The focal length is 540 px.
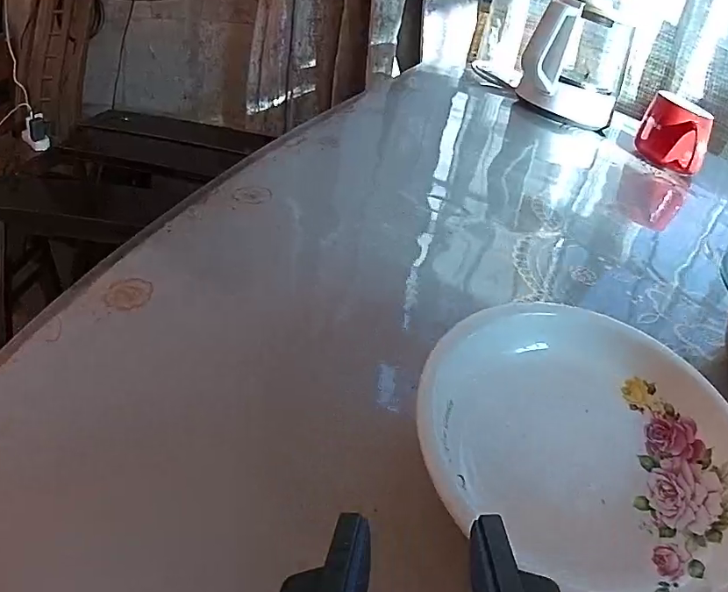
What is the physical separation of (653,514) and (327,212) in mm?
249

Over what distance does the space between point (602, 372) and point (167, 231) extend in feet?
0.80

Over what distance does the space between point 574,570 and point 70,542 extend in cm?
17.0

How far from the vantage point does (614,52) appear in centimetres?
58.6

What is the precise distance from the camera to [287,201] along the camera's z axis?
0.34m

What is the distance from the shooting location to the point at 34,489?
6.23 inches

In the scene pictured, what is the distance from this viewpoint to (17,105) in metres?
1.44

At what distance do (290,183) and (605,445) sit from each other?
260 mm

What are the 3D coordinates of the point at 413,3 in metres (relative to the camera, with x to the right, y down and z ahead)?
(0.082, -0.589, 0.960)

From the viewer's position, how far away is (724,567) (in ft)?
0.47

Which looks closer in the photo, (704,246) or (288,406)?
(288,406)

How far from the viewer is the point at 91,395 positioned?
196mm

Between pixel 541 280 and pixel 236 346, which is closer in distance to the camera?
pixel 236 346

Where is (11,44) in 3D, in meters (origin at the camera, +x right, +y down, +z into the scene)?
(-1.221, -0.925, 1.430)

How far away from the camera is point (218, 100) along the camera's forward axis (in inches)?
55.40

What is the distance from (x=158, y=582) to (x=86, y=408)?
8.1cm

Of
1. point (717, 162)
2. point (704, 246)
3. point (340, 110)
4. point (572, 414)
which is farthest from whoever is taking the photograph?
point (717, 162)

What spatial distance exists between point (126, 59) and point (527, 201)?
1.46 metres

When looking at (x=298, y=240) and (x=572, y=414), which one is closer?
(x=572, y=414)

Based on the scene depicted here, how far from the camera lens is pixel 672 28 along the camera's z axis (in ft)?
3.01

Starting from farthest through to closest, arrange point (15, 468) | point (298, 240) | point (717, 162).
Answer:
point (717, 162), point (298, 240), point (15, 468)

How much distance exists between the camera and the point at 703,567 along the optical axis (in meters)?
0.15

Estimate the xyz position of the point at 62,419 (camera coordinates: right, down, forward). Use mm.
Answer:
(-120, 43, 185)
